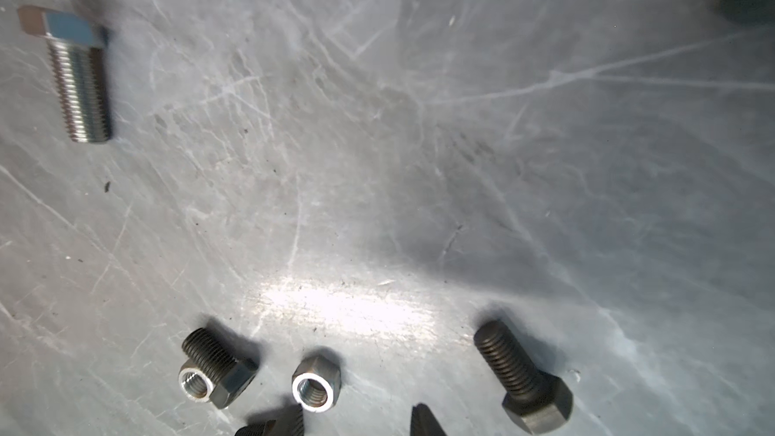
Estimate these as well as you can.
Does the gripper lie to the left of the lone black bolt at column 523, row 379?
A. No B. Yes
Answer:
B
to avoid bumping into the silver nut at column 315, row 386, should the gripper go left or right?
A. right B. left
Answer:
A
